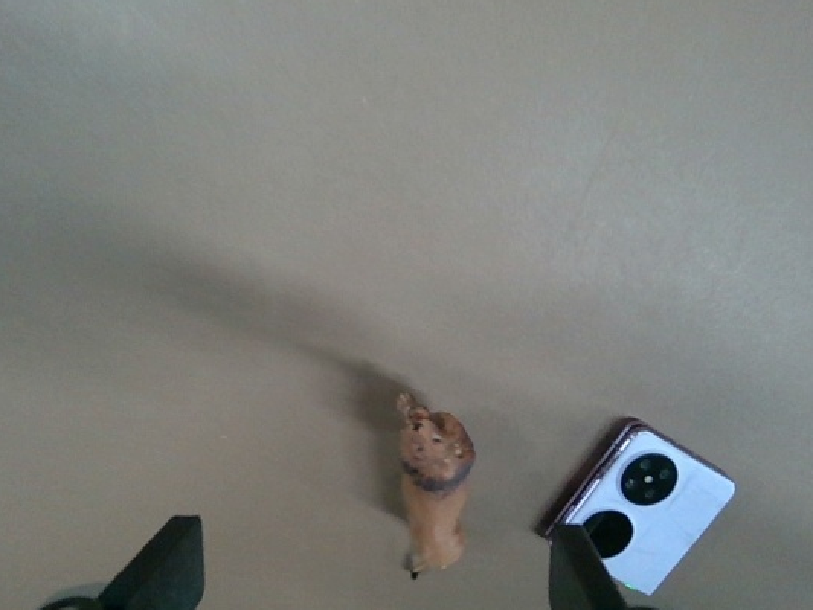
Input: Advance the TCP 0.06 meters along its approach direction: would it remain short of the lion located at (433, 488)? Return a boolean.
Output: true
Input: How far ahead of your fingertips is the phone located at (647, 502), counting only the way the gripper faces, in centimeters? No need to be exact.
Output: roughly 15 centimeters
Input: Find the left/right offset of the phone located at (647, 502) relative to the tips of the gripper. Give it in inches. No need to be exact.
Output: 5 inches right
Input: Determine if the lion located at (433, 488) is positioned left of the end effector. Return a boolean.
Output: false
